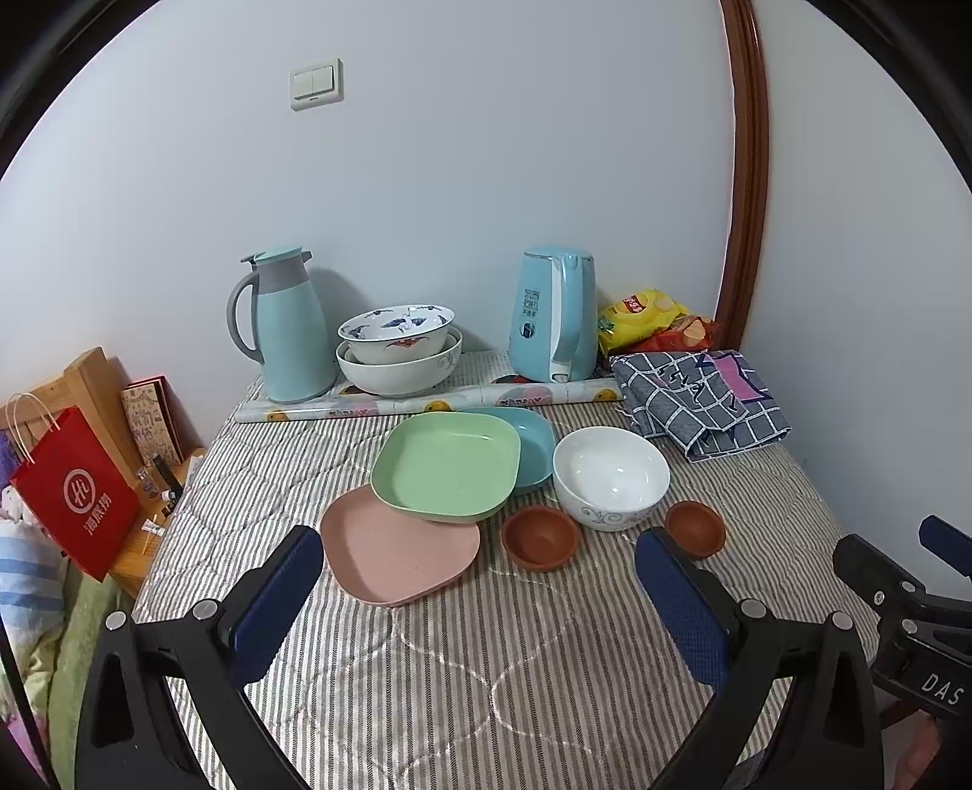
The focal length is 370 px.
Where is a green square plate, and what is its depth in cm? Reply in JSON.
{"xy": [443, 465], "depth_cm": 39.6}
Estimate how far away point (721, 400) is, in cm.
48.1
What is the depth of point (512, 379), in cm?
60.3
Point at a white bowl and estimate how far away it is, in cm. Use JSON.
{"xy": [612, 476], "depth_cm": 39.8}
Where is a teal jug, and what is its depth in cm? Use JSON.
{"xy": [554, 308], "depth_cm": 50.0}
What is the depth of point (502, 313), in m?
0.661
